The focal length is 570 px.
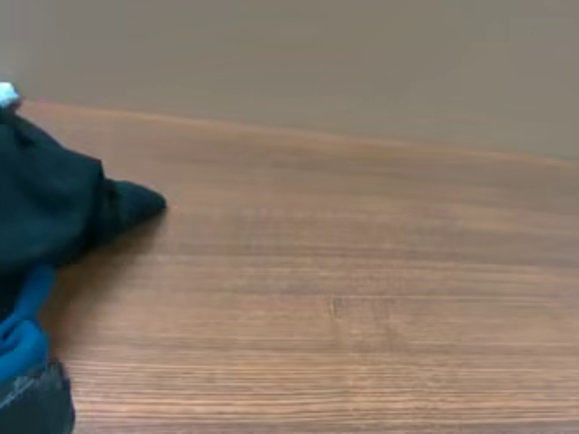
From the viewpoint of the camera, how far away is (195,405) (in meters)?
0.307

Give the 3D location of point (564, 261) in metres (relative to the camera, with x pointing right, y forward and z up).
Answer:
(0.236, 0.467, -0.039)

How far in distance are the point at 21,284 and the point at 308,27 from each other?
37.5cm

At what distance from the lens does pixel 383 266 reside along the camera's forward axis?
430 millimetres

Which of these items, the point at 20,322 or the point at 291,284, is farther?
the point at 291,284

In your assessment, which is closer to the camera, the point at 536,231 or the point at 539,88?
the point at 536,231

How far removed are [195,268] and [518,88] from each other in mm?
425

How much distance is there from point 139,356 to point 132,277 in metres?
0.070

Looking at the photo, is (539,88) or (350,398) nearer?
(350,398)

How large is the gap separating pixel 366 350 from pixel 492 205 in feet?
0.831

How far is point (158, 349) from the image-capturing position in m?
0.337

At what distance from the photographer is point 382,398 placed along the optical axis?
324 mm

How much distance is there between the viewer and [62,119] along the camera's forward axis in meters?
0.568

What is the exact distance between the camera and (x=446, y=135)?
0.643 meters

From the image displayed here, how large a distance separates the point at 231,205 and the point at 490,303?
0.717 feet

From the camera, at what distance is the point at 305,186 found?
0.520 meters

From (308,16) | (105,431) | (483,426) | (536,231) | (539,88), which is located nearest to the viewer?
(105,431)

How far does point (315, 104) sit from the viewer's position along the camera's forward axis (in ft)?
2.016

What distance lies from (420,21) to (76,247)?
399mm

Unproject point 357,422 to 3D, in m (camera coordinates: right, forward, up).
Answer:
(0.037, 0.309, -0.110)

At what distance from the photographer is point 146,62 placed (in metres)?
0.581

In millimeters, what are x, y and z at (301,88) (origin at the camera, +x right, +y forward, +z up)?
(14, 603, 137)

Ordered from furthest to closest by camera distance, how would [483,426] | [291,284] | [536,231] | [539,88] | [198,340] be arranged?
[539,88] > [536,231] > [291,284] > [198,340] > [483,426]
